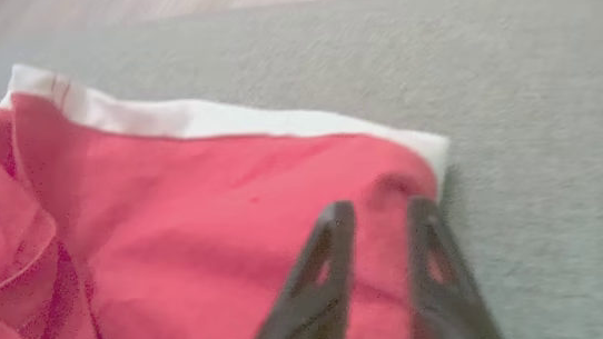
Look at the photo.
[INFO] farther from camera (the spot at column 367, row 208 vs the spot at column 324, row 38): spot at column 324, row 38
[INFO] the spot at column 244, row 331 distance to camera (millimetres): 143
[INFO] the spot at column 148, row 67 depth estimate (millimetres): 354
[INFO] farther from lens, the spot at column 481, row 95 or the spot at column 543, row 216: spot at column 481, row 95
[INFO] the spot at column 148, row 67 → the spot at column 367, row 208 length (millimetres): 249
